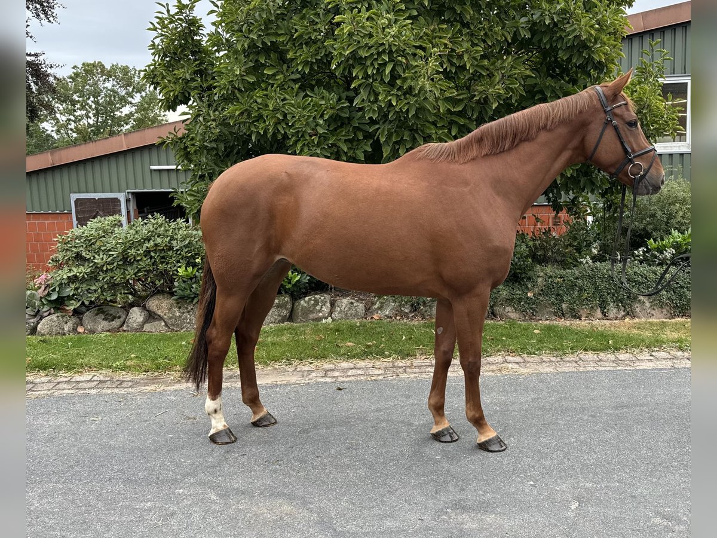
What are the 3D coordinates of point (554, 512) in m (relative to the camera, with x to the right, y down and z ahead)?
(0.98, 1.22, 2.44)

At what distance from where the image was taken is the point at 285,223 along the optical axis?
10.4 ft

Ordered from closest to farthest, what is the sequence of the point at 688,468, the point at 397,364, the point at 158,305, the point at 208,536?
the point at 208,536 → the point at 688,468 → the point at 397,364 → the point at 158,305

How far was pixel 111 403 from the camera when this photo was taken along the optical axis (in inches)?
157

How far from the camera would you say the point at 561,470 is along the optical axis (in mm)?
2836

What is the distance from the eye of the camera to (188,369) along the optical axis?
3.55m

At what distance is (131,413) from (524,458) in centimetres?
288

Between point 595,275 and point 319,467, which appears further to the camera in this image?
point 595,275

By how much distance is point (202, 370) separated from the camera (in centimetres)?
352

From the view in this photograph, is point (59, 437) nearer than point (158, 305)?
Yes

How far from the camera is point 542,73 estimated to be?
19.4 ft

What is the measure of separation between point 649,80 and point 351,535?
22.6ft

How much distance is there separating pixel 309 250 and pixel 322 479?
1.37m

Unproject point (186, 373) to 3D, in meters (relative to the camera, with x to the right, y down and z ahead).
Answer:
(-1.26, 0.77, 3.58)

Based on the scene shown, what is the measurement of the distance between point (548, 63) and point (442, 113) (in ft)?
5.84

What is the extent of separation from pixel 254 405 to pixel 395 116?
3.41 m

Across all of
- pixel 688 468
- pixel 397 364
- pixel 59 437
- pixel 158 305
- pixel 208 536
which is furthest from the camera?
pixel 158 305

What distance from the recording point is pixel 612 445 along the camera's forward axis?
311cm

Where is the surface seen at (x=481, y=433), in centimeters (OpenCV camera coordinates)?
(80, 107, 318)

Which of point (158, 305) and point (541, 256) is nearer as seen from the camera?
point (158, 305)

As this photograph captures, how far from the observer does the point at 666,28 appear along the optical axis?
980 centimetres

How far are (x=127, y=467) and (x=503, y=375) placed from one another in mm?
3128

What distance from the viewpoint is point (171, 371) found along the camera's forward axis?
4.68m
